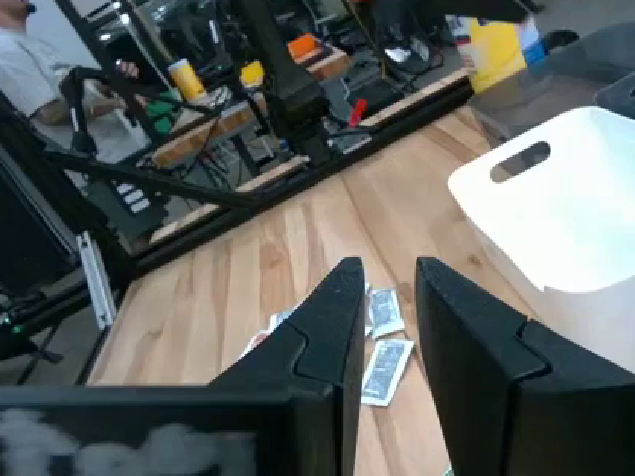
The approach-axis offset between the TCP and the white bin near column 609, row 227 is 0.265 m.
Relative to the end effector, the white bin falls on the right.
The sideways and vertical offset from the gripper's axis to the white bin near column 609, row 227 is 0.192 m right and 0.101 m down.
